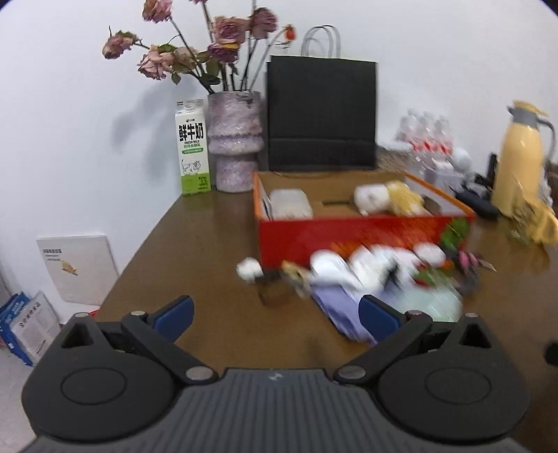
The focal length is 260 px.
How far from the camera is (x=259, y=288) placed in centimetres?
29.4

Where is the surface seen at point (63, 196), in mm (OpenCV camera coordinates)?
(-755, -129, 686)

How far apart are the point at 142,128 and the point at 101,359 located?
73.6 cm

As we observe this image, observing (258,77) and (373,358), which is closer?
(373,358)

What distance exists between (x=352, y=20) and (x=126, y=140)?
0.724 meters

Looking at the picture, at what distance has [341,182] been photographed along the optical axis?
51.0 cm

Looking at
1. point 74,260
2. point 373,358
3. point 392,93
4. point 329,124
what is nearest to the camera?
point 373,358

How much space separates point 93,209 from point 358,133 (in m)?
0.837

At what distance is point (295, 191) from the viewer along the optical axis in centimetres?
46.6

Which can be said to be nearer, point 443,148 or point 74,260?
point 443,148

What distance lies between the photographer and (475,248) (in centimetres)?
35.0

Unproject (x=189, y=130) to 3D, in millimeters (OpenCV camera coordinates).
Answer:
(-202, -238, 549)

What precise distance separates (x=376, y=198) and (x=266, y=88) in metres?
0.336

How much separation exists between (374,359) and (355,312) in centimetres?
18.2

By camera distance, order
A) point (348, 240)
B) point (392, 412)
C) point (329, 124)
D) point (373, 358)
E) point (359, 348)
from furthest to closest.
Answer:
point (329, 124), point (348, 240), point (359, 348), point (373, 358), point (392, 412)

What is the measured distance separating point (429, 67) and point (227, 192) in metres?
0.698

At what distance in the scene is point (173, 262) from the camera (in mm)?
342

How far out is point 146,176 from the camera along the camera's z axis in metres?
0.684

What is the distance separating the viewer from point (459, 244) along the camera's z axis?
0.332 meters

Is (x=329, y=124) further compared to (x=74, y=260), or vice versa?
(x=74, y=260)

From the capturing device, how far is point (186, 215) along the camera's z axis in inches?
19.40

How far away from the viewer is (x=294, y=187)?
19.94 inches

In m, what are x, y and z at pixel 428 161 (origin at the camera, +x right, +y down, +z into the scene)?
(0.435, -0.206, 0.637)
